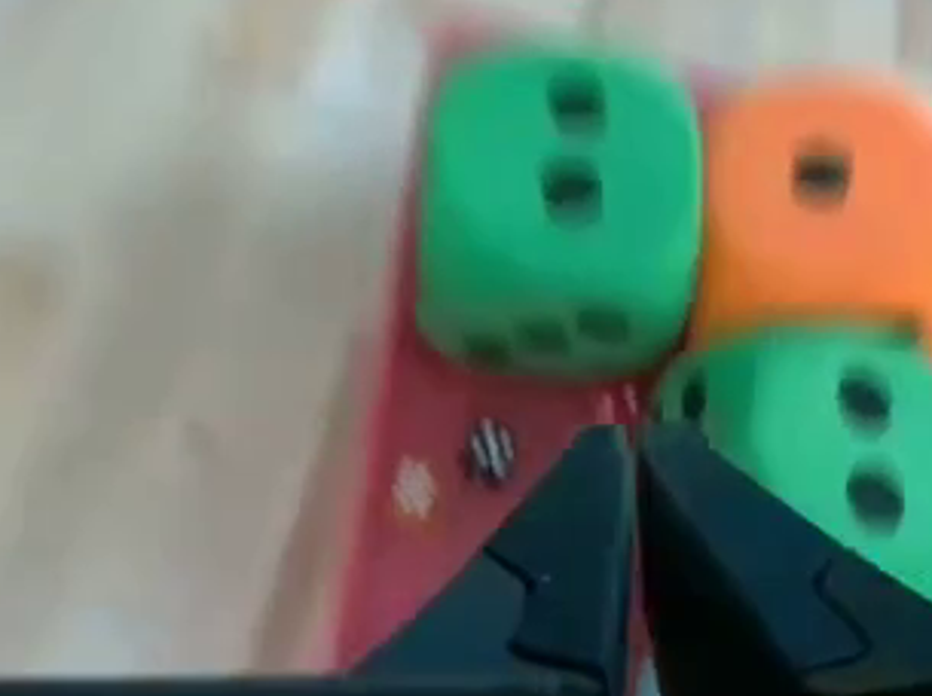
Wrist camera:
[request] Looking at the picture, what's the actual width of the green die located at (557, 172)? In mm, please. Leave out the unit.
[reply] 74
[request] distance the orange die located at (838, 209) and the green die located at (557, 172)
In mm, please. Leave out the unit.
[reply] 78
